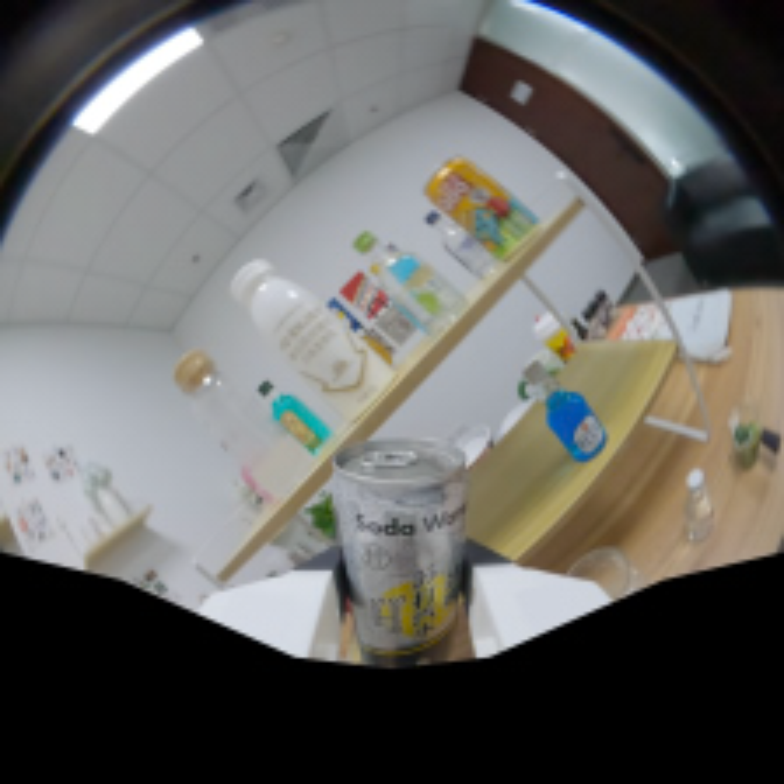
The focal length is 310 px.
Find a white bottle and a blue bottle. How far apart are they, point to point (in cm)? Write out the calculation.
White bottle: at (288, 320), depth ~ 20.2 cm
Blue bottle: at (568, 418), depth ~ 21.6 cm
Gap across the image ~ 22.5 cm
Depth gap = 21.6 - 20.2 = 1.4 cm
Distance = sqrt(gap across the image**2 + depth gap**2) = sqrt(22.5**2 + 1.4**2) = 22.5 cm
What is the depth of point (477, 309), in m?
0.188
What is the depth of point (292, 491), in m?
0.204
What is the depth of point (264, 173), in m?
1.498
